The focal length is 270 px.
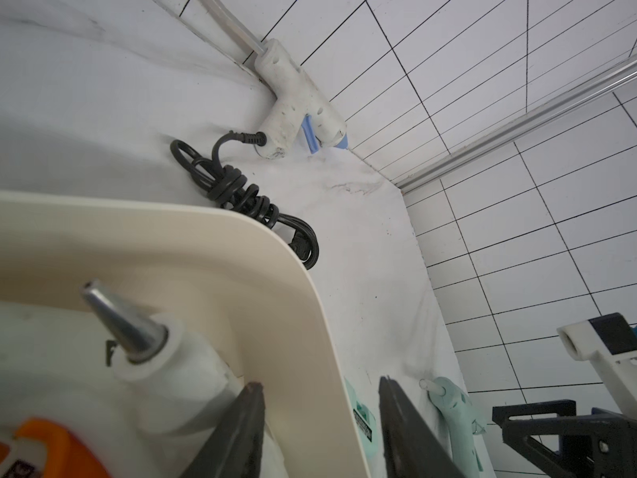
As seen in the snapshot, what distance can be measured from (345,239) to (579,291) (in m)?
0.487

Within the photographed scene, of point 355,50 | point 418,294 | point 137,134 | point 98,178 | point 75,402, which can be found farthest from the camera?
point 418,294

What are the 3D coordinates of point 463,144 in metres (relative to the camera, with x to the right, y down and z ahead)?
(0.333, -0.203, 0.624)

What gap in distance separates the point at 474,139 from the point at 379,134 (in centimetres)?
25.7

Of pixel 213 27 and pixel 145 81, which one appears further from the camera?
pixel 213 27

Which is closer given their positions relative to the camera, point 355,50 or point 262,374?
point 262,374

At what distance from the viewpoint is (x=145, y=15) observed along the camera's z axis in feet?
0.671

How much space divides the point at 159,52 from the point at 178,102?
0.040 m

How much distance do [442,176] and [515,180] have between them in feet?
0.490

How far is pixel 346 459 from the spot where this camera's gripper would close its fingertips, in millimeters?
51

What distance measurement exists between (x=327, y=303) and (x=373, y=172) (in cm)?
35.4

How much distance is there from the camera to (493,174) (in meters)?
0.618

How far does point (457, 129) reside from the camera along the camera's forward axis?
56.5 cm

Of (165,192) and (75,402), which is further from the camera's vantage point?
(165,192)

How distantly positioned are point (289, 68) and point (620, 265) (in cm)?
63.8

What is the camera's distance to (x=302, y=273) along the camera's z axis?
12.4cm

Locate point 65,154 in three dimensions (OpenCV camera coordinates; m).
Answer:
(-0.126, -0.039, 0.131)

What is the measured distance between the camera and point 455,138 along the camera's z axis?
0.592m

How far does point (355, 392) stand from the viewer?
9.97 inches

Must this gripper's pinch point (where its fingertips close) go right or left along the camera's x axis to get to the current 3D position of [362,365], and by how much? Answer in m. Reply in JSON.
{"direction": "right", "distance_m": 0.047}

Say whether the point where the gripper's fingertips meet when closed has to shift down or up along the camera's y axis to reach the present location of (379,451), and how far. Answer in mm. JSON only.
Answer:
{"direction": "down", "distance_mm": 133}

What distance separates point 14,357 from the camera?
0.311 feet

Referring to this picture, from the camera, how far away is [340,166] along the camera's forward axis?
0.424 metres

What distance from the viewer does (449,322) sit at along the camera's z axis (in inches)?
24.61

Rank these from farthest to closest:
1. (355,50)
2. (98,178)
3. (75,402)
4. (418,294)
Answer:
(418,294) > (355,50) > (98,178) > (75,402)

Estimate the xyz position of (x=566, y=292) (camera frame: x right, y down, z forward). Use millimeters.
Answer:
(474, 96, 520)

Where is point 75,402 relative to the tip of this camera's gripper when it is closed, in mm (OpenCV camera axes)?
(-94, 9, 8)
